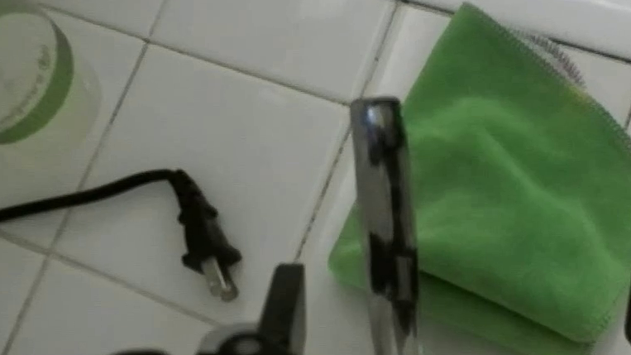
(1) I'd like the distance from the camera to point (146, 40).
Solution: Roughly 312 millimetres.
(2) Guess how far point (284, 36) is from the lens.
Solution: Roughly 295 millimetres.
(3) If I'm looking through this camera, how far away is the black plug @ (207, 237)?
Solution: Roughly 259 millimetres.
(4) What's the camera's distance to the folded green cloth @ (526, 191)?
Solution: Roughly 231 millimetres.
